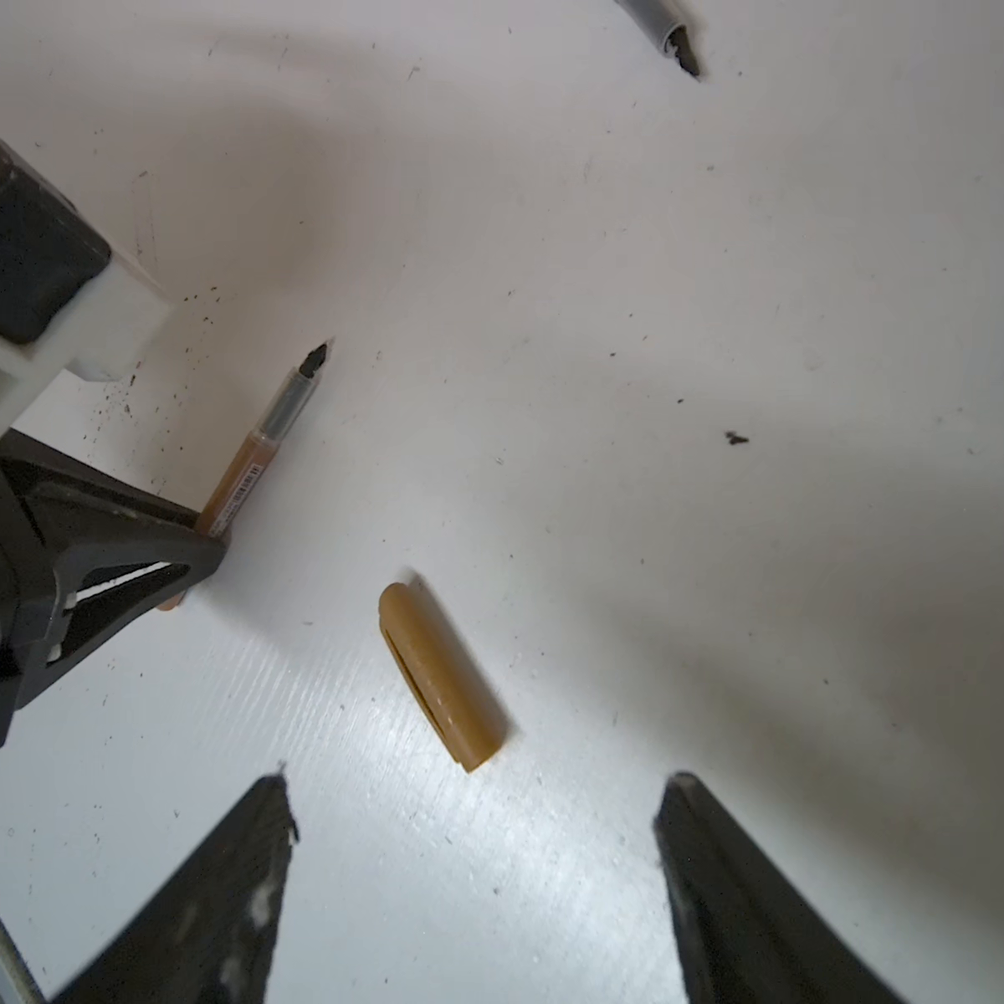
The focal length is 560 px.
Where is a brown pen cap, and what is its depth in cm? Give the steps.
Location: (457, 702)
Opposite edges: (412, 690), (465, 656)
Apparent size = √((465 − 412)² + (690 − 656)²) = 63 px
True size ≈ 2.0 cm
Depth = focal length × true size ÷ apparent size = 560 × 2.0 ÷ 63 = 17.8 cm
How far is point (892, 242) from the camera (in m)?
0.15
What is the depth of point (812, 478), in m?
0.15
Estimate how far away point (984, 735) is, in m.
0.13
